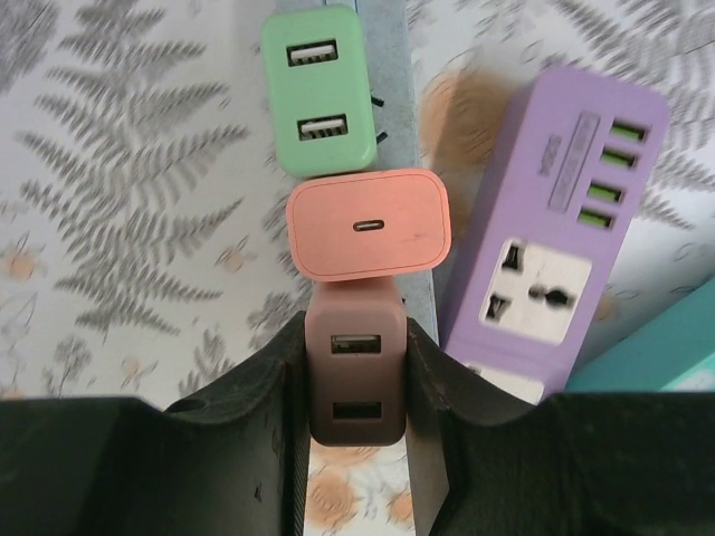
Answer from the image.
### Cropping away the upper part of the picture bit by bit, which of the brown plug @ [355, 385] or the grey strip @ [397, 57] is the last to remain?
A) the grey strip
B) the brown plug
B) the brown plug

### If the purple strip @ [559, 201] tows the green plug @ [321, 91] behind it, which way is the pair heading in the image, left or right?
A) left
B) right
B) right

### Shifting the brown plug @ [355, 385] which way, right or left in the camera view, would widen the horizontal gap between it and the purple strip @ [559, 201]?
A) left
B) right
A) left

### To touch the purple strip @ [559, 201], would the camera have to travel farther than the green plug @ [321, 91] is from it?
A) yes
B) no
A) yes

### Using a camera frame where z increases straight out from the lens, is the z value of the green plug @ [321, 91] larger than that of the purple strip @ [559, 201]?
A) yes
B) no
B) no

